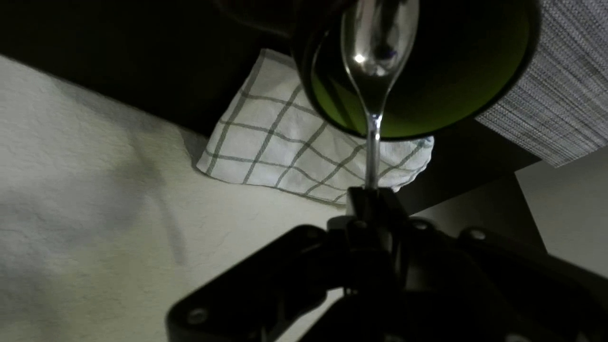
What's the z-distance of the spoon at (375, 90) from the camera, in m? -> 0.161 metres
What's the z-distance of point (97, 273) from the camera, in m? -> 0.237 metres
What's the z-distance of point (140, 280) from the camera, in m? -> 0.254 metres
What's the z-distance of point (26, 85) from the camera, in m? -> 0.253 metres
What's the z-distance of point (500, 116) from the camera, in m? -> 0.324 metres
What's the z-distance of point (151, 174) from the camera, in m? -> 0.292 metres
